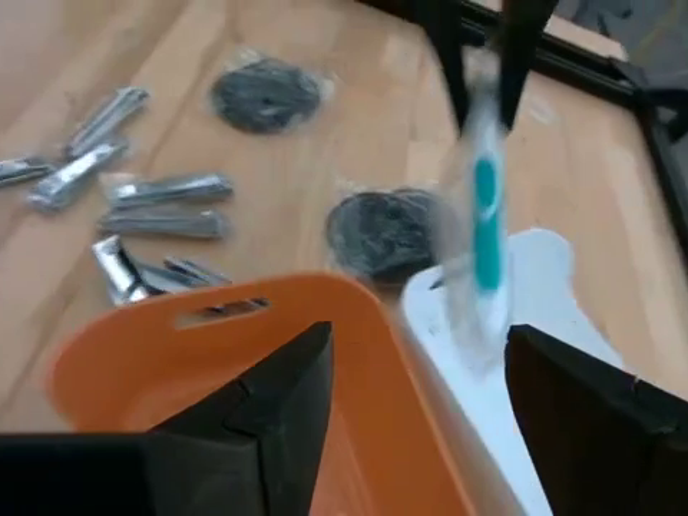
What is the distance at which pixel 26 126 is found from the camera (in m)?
0.33

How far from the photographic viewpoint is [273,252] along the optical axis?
325mm

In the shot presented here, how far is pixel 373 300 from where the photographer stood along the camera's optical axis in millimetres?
231

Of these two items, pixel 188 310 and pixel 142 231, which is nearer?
pixel 188 310

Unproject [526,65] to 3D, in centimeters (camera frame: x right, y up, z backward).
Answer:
(7.9, 8.3, -19.4)

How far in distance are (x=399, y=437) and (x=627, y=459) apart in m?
0.18

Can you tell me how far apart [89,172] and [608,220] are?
17.85 inches

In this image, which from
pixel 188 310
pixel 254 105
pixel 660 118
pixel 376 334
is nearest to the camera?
pixel 188 310

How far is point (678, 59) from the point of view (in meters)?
2.80

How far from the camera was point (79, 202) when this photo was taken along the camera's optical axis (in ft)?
1.01

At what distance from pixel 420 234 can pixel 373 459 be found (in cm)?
17.4

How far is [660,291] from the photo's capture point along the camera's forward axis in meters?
0.41

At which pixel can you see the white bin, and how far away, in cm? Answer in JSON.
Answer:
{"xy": [528, 310], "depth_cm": 30.4}

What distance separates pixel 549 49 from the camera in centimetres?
58.3

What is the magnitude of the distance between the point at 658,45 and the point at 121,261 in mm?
3617

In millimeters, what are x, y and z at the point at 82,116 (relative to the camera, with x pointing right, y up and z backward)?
(-188, 102, -345)

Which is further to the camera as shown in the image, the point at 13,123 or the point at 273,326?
the point at 13,123

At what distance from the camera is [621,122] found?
1.858ft
